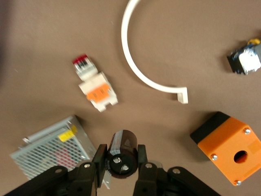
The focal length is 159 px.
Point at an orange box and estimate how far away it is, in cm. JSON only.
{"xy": [228, 147], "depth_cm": 22.5}
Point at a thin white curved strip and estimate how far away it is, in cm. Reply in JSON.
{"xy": [136, 70], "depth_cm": 22.7}
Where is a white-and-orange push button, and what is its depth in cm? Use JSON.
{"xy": [94, 86], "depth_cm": 22.0}
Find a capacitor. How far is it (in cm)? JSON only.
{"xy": [121, 153], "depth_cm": 13.5}
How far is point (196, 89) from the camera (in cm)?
26.3
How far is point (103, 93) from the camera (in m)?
0.224
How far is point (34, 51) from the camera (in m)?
0.231
